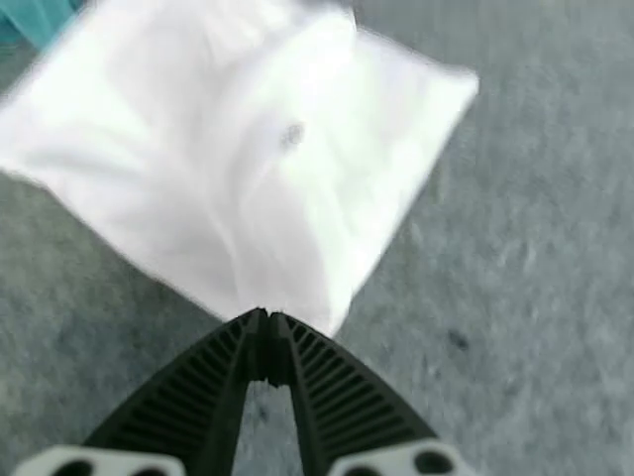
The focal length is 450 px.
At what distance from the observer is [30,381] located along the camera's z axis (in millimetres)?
170

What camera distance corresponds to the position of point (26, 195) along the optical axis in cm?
20.1

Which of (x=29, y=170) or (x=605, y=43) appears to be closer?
(x=29, y=170)

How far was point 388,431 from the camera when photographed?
8.4 cm

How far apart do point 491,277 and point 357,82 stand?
0.374ft

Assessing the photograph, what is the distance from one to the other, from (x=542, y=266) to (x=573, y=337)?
32 mm

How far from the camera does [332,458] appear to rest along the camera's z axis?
80 millimetres

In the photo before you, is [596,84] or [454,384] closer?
[454,384]

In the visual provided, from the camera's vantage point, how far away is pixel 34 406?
167 mm

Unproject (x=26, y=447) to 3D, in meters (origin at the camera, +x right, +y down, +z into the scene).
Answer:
(-0.102, 0.077, 0.161)

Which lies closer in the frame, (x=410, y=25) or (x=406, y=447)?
(x=406, y=447)

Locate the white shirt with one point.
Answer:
(249,169)

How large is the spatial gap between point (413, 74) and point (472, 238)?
0.09 metres

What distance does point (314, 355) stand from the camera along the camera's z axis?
0.350ft

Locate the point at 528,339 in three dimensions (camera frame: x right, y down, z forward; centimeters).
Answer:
(9.2, 4.5, 19.1)

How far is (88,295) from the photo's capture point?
0.607 ft

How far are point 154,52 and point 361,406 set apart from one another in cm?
18.9

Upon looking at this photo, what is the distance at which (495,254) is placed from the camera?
0.668 ft
